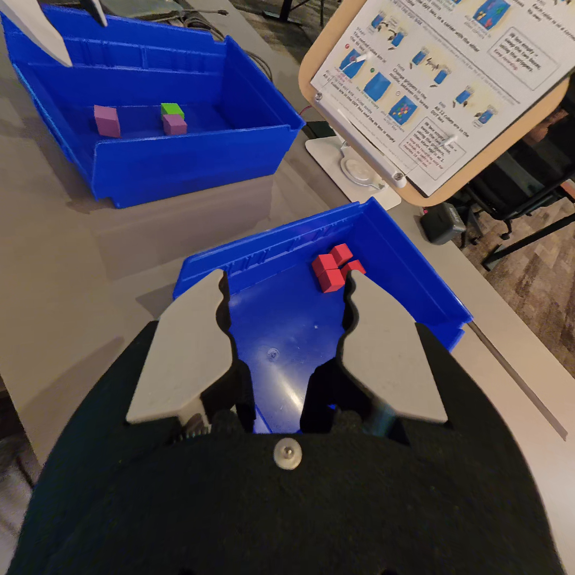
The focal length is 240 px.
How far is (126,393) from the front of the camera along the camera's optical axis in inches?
2.56

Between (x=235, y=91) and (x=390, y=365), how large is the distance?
0.530m

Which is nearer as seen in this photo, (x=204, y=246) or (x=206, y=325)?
(x=206, y=325)

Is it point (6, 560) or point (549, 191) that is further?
point (549, 191)

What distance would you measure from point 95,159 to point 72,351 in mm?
182

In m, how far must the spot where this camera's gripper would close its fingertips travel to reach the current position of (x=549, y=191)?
2.163

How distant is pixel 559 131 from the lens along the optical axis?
1.377m

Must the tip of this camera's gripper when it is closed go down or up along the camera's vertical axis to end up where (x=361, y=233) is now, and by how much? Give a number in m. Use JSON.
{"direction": "up", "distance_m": 0.076}

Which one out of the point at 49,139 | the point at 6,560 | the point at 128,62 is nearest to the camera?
the point at 6,560

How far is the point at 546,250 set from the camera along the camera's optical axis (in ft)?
9.005

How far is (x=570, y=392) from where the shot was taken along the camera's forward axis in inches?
19.55

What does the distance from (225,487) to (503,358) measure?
604mm

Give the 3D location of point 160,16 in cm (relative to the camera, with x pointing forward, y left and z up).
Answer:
(56.0, 29.5, 62.9)

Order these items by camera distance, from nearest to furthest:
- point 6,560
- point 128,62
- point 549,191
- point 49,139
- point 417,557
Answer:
1. point 417,557
2. point 6,560
3. point 49,139
4. point 128,62
5. point 549,191

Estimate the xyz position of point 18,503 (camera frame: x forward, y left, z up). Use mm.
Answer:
(251, 280, -225)

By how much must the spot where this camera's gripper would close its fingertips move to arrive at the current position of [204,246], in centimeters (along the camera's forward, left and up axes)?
(18.2, 11.2, 4.8)

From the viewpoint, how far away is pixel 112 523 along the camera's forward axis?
41mm

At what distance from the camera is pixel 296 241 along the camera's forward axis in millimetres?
295

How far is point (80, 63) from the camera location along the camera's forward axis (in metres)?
0.314

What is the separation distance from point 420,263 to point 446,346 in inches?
4.49

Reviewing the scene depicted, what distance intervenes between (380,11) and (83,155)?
0.465 m

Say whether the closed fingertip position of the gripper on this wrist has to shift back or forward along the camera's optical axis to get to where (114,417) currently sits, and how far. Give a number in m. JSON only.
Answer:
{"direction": "back", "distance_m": 0.085}

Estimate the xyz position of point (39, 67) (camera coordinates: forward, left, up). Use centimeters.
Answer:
(29.5, 30.3, 26.9)

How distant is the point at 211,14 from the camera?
67.6 centimetres

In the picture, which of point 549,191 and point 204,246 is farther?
point 549,191

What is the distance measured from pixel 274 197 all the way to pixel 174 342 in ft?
1.252

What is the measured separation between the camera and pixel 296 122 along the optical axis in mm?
373
